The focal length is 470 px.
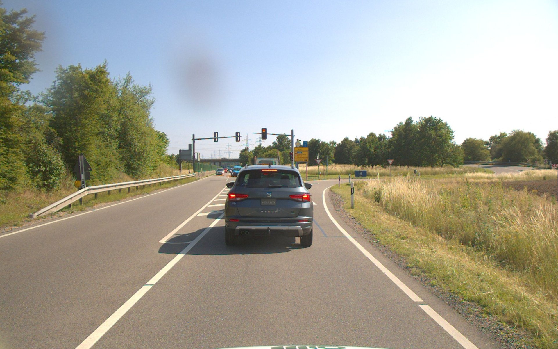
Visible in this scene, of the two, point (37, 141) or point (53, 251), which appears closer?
point (53, 251)

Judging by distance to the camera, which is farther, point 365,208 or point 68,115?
point 68,115

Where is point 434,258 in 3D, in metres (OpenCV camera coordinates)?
(2.66, 1.45, 8.25)

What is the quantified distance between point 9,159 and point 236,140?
53.5 metres

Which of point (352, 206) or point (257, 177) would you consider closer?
point (257, 177)

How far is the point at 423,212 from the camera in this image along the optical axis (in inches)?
588

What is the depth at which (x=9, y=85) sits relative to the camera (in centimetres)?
1661

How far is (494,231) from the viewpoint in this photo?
33.4 feet

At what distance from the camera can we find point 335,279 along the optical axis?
6.68 meters

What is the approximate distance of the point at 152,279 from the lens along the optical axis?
6.58 metres

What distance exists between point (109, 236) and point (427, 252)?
23.0 feet

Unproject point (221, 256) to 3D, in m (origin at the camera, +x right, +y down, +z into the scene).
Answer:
(-1.10, 1.43, 8.31)

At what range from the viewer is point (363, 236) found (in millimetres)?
11205

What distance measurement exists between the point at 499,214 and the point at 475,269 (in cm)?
484

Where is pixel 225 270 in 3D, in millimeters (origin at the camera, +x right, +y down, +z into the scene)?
(-887, 1436, 7180)

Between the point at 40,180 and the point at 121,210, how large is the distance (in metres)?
6.50

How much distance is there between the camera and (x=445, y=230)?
40.1 feet

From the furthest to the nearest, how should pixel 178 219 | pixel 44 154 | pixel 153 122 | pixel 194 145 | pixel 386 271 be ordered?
pixel 194 145 > pixel 153 122 > pixel 44 154 > pixel 178 219 > pixel 386 271

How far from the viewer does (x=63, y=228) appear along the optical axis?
11953mm

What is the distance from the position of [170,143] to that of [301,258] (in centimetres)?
5493

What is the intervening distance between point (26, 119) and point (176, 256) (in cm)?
1634

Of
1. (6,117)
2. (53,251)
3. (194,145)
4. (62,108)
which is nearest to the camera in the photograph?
(53,251)

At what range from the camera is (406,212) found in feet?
55.4
